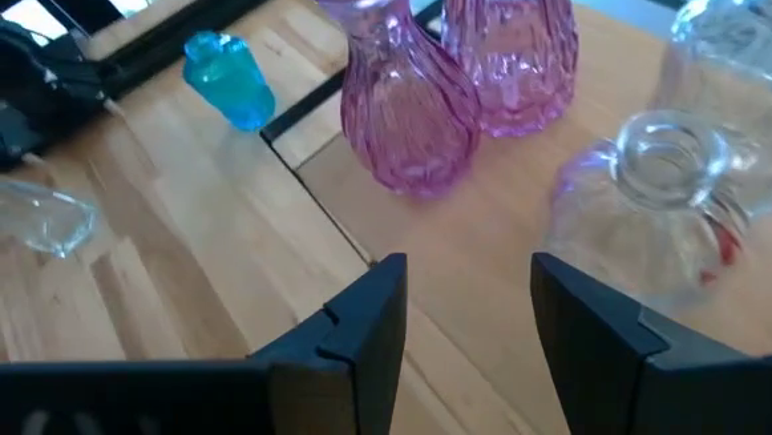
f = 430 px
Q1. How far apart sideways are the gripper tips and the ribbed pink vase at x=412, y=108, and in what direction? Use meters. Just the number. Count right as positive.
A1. -0.019

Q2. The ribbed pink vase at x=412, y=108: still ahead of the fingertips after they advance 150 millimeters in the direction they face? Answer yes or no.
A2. no

